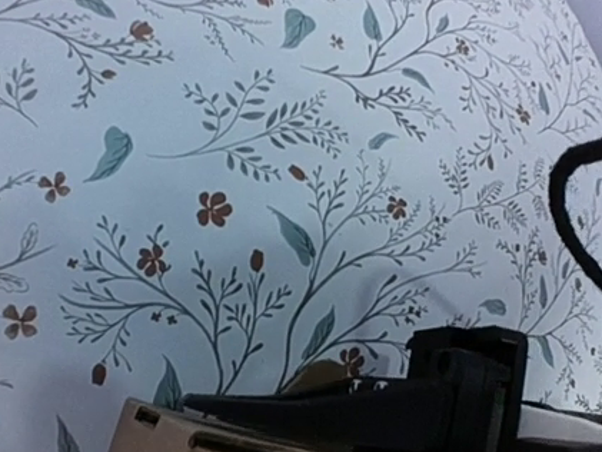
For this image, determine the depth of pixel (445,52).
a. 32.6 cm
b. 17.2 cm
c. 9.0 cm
a

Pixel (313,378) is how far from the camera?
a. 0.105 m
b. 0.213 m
b

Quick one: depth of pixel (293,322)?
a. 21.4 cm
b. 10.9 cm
a

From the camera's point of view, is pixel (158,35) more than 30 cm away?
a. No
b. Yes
a

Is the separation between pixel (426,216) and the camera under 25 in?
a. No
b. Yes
b

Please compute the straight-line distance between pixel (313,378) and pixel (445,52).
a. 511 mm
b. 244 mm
b

